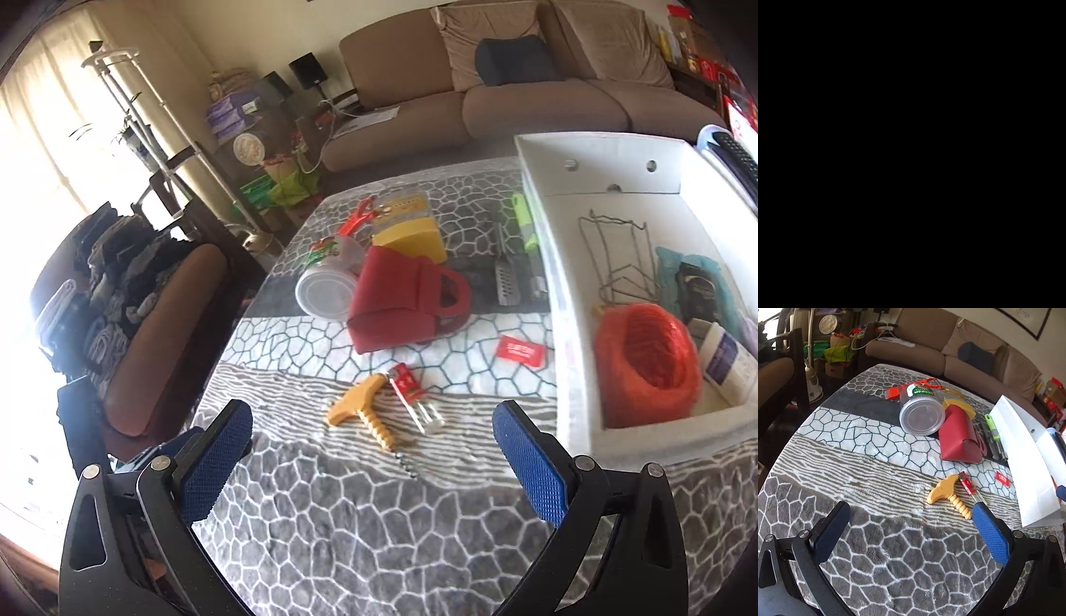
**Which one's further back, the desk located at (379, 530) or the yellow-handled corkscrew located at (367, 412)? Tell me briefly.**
My answer is the yellow-handled corkscrew.

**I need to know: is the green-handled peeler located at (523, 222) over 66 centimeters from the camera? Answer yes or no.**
No.

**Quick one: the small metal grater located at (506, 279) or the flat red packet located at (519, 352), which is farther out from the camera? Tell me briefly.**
My answer is the small metal grater.

